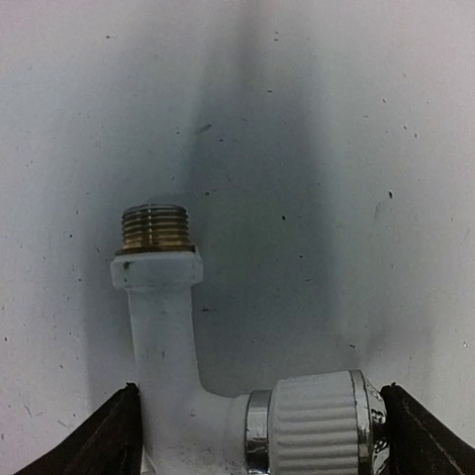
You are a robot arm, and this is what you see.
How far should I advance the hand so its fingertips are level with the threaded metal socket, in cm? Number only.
3.1
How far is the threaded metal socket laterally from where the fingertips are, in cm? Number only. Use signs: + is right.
-3.4
